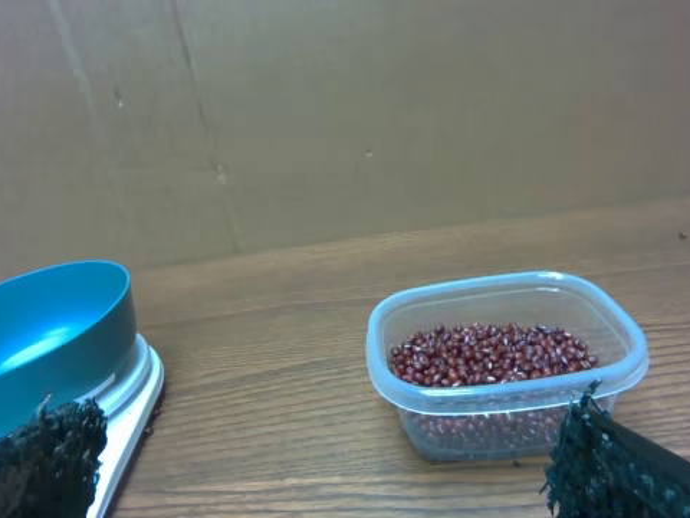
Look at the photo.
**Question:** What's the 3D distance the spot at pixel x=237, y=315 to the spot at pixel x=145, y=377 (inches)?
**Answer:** 5.2 inches

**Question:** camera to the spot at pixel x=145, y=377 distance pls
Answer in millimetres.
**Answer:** 376 millimetres

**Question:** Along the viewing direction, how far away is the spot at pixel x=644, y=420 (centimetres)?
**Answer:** 30.3 centimetres

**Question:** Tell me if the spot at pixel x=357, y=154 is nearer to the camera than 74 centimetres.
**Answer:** yes

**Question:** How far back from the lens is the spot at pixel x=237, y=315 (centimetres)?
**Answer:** 49.4 centimetres

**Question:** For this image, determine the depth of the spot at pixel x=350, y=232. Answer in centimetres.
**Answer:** 63.1 centimetres

